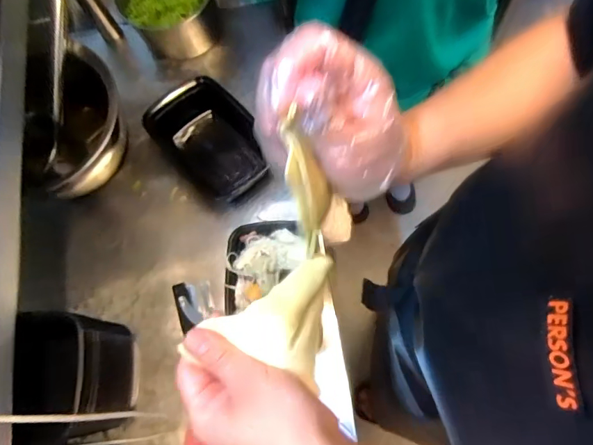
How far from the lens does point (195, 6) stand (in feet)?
2.767

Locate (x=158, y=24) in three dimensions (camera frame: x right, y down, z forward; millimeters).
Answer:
(-238, -352, 839)

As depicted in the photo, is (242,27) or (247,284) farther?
(242,27)

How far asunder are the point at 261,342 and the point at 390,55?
1.547ft

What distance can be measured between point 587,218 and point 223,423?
0.277 metres

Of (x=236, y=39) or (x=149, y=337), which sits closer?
(x=149, y=337)

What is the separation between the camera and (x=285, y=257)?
0.662 metres

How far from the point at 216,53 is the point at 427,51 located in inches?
16.38

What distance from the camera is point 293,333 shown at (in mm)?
327

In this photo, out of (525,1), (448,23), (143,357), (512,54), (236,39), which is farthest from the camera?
(525,1)

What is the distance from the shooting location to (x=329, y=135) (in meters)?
0.261

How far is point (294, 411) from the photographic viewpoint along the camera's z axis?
0.308 metres

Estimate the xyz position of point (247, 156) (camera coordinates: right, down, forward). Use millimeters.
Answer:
(-79, -113, 793)

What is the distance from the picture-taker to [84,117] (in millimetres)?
825

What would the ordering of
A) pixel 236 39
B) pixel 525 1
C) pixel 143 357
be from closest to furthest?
pixel 143 357
pixel 236 39
pixel 525 1

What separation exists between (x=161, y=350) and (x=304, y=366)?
449 mm

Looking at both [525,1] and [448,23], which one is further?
[525,1]

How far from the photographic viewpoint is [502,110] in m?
0.352

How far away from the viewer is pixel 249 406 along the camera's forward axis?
0.311 metres

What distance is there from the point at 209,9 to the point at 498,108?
2.205 ft

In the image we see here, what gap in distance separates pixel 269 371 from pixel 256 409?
0.027 metres

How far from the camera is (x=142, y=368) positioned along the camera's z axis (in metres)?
0.700

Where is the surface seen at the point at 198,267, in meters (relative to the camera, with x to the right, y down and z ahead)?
(-0.148, 0.072, 0.726)
